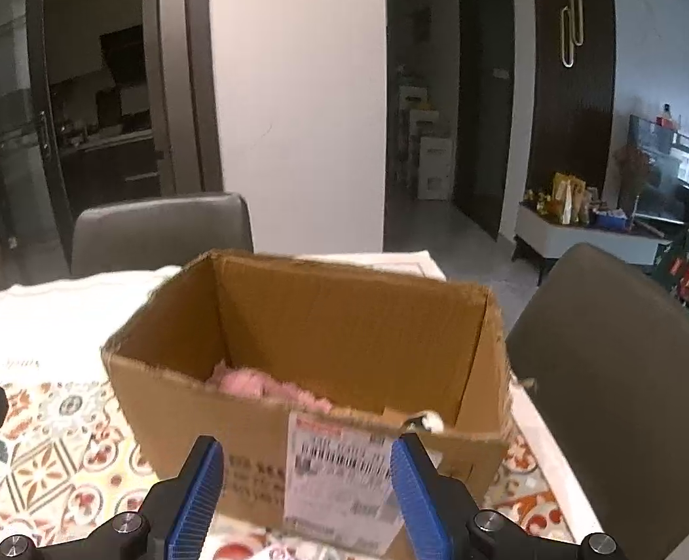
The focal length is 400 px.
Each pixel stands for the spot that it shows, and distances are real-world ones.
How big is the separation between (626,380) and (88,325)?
684mm

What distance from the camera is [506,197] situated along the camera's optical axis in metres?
2.601

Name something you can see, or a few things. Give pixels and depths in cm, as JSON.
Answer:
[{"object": "tablecloth", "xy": [38, 462], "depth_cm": 27.8}]

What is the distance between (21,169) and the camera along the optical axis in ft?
4.321

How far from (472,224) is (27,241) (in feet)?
9.894

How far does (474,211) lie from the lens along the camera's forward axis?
10.410 feet

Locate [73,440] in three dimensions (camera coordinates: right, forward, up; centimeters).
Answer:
(-26.7, 31.0, -15.1)

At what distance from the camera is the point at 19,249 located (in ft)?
4.768

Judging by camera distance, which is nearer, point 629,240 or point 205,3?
point 205,3

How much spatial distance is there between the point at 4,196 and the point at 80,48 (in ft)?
7.316

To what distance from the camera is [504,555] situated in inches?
2.39

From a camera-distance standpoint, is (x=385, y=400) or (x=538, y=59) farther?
(x=538, y=59)

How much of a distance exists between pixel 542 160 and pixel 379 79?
4.818 feet

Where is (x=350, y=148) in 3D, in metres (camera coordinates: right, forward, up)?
(0.026, 1.393, 0.471)

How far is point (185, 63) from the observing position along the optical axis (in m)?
1.249

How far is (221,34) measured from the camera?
114.3 cm

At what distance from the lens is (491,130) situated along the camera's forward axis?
2.757 meters

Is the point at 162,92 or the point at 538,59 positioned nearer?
the point at 162,92
